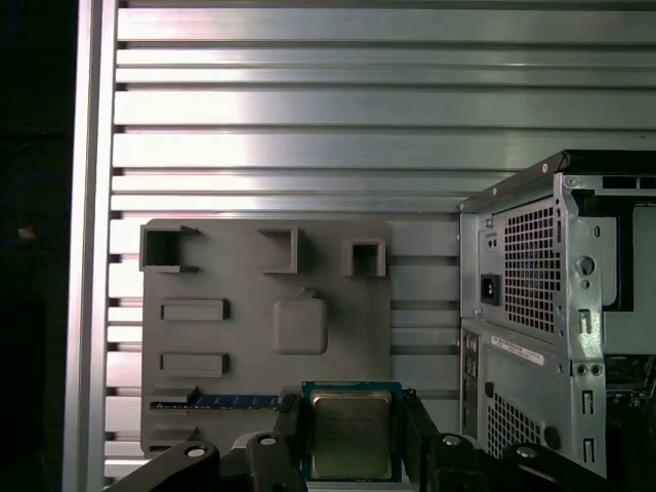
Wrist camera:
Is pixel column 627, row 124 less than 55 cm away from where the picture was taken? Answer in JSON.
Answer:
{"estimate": true}
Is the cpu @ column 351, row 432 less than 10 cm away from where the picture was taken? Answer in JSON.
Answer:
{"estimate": false}
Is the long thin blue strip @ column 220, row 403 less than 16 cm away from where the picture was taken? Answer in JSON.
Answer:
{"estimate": false}
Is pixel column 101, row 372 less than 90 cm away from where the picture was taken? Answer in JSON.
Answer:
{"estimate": true}
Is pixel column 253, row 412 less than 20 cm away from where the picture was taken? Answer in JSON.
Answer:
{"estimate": false}
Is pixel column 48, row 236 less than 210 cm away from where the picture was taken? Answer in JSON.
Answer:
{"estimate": true}
